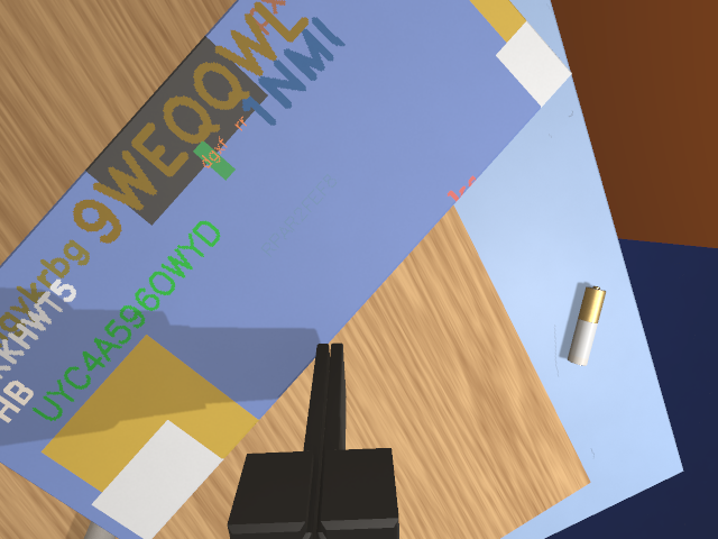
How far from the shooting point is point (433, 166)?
0.449 feet

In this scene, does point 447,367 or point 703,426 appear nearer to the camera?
point 447,367

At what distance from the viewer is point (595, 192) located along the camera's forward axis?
0.249m

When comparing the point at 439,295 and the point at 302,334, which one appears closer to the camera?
the point at 302,334

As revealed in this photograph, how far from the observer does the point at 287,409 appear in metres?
0.241

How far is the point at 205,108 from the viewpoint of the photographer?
12.6cm

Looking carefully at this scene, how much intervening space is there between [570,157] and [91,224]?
0.231 meters

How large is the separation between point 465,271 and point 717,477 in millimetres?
1666

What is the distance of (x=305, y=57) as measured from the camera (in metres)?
0.127

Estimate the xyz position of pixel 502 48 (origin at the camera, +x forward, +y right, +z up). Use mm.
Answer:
(135, 43, 67)

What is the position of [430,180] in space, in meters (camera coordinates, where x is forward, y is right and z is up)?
(0.137, 0.022, 0.028)

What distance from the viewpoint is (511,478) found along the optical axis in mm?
267

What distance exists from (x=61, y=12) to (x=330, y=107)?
0.160 metres

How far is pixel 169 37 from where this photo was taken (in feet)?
0.683

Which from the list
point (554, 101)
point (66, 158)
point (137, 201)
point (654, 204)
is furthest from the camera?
point (654, 204)

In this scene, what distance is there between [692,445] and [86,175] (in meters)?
1.722

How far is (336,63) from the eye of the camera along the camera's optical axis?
0.423 feet
